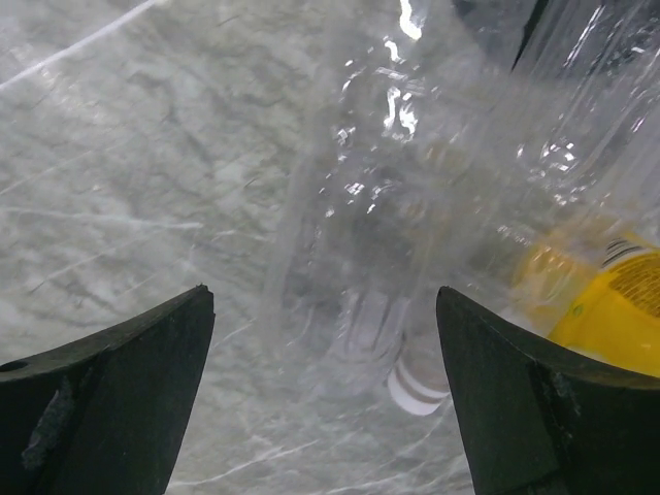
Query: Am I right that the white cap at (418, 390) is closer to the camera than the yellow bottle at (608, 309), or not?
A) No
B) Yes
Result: A) No
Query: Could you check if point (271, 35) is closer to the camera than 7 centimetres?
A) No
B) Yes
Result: A) No
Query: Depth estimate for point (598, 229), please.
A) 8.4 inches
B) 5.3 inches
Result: A) 8.4 inches
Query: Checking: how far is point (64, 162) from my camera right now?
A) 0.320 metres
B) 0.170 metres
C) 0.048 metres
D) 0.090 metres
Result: B) 0.170 metres
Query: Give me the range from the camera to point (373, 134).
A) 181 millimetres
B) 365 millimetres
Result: A) 181 millimetres
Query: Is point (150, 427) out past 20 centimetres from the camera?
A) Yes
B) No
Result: B) No
